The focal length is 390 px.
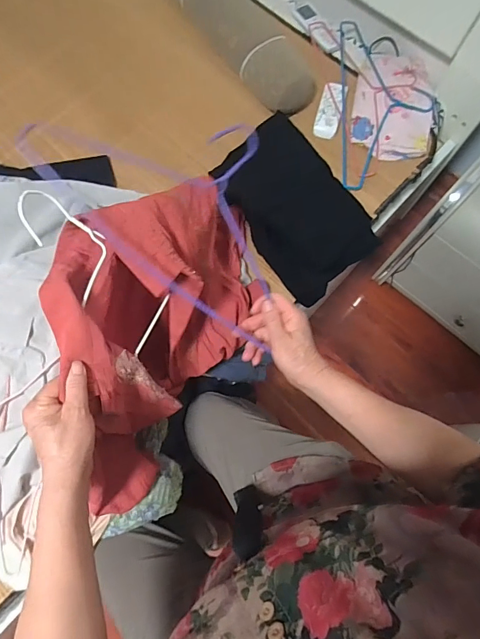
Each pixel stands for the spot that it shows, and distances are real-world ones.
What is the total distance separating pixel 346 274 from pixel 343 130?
17.62 inches

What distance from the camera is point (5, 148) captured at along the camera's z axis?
850mm

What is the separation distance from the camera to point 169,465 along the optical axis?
655 millimetres

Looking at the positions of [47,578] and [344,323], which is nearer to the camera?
[47,578]

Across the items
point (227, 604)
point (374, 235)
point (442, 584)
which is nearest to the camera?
point (442, 584)

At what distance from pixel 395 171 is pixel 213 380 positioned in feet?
1.89

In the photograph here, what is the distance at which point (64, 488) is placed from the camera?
14.68 inches

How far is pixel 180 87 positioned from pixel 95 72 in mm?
216

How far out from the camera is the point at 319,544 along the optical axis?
0.31m

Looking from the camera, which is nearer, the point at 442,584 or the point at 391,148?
the point at 442,584

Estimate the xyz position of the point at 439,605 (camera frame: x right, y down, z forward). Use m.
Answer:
(0.115, 0.166, 0.223)

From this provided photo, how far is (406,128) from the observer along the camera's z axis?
0.81 meters

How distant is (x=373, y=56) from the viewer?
2.889 ft

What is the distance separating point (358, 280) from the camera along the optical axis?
120.1cm

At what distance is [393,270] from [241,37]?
0.68m

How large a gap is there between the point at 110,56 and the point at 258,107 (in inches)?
15.67

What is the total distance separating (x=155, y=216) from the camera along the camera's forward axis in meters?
0.52

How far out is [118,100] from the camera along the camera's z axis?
88.8cm

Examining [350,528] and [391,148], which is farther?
[391,148]

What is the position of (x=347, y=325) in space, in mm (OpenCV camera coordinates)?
(315, 18, 1133)

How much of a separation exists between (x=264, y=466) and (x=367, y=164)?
641 mm

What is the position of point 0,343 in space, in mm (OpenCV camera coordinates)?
(-371, 37, 596)

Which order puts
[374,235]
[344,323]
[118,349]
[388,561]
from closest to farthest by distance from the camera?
[388,561]
[118,349]
[374,235]
[344,323]
